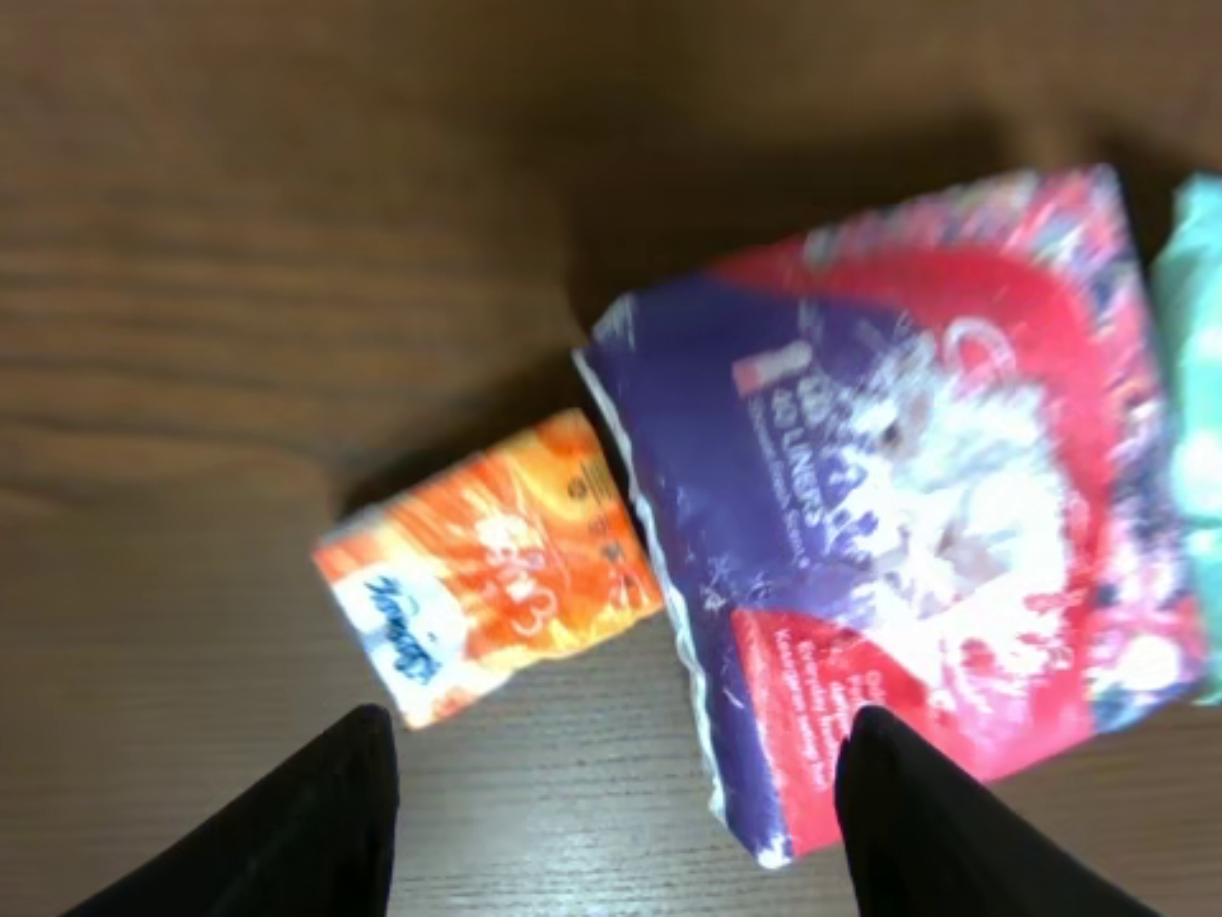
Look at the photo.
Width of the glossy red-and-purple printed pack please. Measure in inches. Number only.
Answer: 4.7
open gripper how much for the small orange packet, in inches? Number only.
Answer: 2.7
